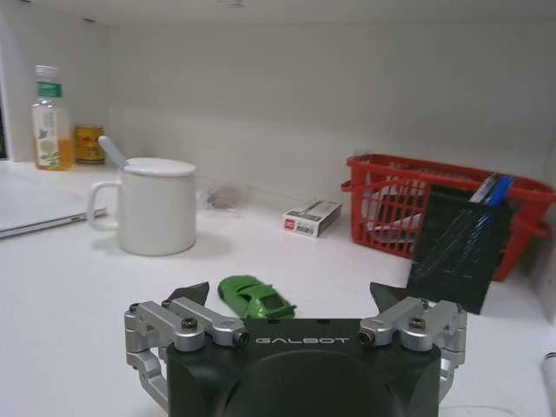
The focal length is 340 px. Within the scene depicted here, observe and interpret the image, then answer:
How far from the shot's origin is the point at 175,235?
0.383 m

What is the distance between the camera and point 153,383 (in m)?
0.158

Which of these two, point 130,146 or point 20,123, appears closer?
point 20,123

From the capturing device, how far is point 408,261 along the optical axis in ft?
1.448

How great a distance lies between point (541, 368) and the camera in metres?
0.265

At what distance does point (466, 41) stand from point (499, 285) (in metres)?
0.358

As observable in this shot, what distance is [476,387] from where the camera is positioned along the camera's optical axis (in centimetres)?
23.9

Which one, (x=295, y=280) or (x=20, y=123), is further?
(x=20, y=123)

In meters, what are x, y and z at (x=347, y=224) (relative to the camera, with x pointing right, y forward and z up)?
(0.121, 0.566, -0.022)

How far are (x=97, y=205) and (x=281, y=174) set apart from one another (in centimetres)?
34.9

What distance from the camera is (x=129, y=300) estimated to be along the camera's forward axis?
29.3 centimetres

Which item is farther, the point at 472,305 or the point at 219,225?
the point at 219,225

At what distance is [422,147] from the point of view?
0.562 metres

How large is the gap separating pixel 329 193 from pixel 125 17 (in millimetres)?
583

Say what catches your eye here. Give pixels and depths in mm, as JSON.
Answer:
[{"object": "tiny green toy car", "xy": [256, 298], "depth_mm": 272}]

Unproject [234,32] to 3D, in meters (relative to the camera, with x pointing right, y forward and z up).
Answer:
(-0.079, 0.681, 0.360)

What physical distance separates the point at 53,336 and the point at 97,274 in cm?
9.3

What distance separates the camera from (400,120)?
22.40 inches
